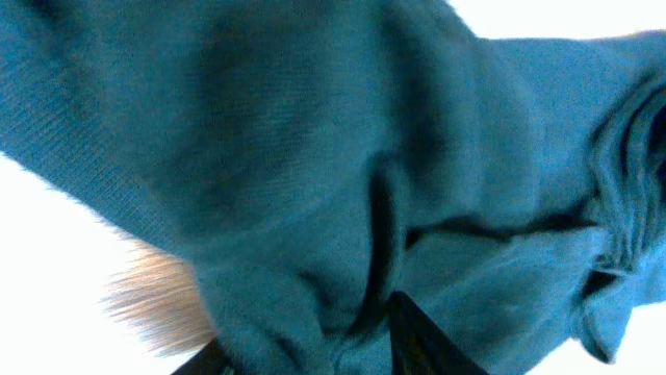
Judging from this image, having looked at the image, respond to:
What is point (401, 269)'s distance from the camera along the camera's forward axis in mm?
119

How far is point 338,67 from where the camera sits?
9.3 cm

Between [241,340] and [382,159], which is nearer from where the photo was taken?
[241,340]

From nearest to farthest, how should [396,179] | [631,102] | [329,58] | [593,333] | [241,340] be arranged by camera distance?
[241,340] → [329,58] → [396,179] → [631,102] → [593,333]

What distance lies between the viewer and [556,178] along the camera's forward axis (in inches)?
6.18

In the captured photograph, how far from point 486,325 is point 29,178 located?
170 mm

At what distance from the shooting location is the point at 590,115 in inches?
6.19

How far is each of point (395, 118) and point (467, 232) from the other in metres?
0.059

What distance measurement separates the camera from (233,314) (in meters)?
0.079

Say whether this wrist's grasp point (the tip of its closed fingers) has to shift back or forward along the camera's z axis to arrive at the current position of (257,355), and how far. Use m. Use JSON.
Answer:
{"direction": "back", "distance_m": 0.020}

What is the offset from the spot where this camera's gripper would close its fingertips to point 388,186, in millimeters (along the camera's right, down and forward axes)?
(19, -34, 16)

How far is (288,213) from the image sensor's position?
3.54 inches

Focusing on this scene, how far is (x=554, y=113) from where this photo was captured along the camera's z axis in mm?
147

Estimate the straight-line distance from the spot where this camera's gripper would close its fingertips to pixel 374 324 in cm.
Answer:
2.0

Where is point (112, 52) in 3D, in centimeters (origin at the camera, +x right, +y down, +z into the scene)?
(-4.6, -2.8, 7.0)

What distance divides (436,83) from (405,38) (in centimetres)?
1.8

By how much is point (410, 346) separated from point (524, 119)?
0.109 metres

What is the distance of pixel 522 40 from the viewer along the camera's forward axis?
12.9 centimetres

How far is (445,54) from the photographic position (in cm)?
10.8

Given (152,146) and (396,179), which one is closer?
(152,146)

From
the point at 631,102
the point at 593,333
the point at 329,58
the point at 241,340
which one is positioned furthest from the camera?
the point at 593,333

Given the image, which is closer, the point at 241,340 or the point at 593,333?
the point at 241,340

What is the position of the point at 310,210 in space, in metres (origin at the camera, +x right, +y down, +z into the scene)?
(-0.006, 0.006, 0.094)

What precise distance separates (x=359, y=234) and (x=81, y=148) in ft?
0.243

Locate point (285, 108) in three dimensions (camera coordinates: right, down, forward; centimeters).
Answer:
(-1.2, -2.1, 8.7)

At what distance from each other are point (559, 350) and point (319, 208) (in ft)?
0.661

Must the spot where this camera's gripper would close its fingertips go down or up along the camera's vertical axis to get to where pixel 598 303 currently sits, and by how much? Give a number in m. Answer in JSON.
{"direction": "down", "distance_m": 0.035}
